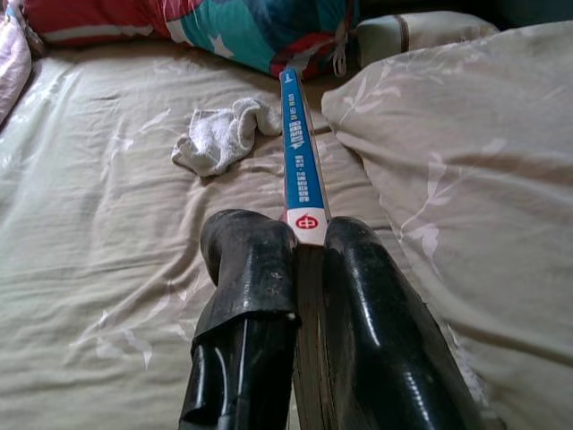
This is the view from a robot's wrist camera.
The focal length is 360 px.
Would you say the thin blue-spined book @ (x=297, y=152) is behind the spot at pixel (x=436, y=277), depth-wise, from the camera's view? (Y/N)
N.
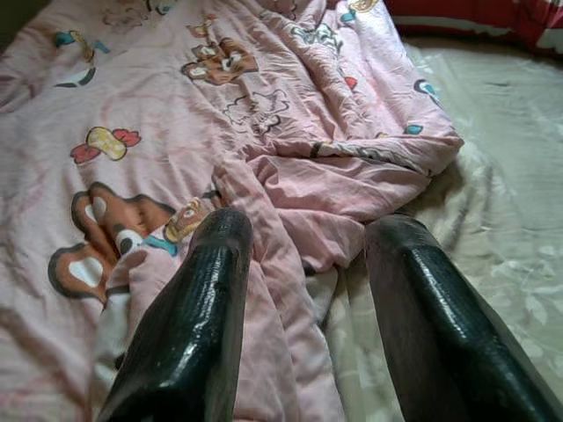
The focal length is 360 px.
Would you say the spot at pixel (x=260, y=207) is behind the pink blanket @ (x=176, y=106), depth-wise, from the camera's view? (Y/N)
N.
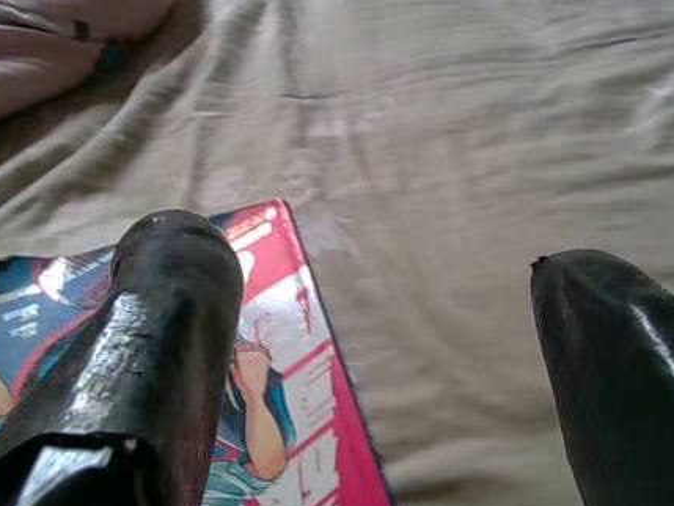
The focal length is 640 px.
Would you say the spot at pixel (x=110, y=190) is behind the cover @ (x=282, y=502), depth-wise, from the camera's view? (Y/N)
Y.
